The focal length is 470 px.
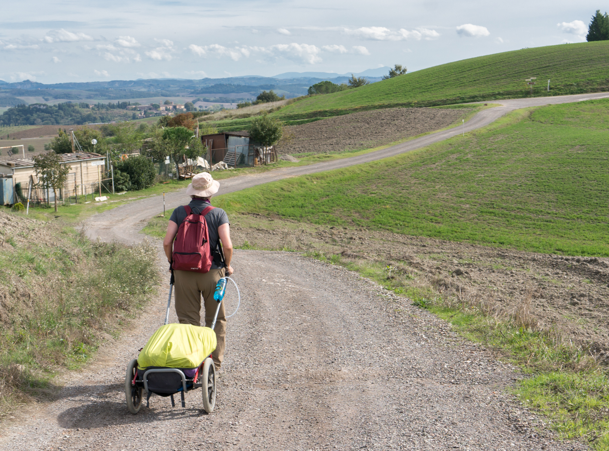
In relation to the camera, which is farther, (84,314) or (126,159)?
(126,159)

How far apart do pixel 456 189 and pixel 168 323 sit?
26.1 m

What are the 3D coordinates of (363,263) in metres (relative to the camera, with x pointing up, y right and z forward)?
(-1.16, 1.79, 14.35)

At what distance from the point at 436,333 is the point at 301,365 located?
2.76m

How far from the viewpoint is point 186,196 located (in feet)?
98.5

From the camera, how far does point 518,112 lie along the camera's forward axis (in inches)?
2002

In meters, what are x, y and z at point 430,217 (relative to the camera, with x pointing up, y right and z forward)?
(0.47, 7.00, 26.14)

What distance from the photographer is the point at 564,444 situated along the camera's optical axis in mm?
4574

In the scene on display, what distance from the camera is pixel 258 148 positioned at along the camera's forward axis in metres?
42.3

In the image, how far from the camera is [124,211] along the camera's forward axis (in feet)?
88.2

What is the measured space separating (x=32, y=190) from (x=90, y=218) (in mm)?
5082

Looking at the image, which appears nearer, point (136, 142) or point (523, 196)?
point (523, 196)

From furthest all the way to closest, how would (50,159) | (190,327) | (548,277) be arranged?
(50,159) → (548,277) → (190,327)

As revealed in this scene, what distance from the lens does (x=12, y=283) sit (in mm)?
7625

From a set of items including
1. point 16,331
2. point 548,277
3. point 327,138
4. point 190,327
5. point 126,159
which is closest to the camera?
point 190,327

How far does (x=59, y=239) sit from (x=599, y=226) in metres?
23.2

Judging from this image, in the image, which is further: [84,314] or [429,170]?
[429,170]

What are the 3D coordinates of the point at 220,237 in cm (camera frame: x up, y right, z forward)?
(-15, -101, 568)

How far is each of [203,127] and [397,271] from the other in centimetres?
6022

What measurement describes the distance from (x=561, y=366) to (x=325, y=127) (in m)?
53.9

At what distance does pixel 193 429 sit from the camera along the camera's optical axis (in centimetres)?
471

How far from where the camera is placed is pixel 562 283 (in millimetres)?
15969

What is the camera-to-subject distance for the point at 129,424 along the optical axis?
4.75m
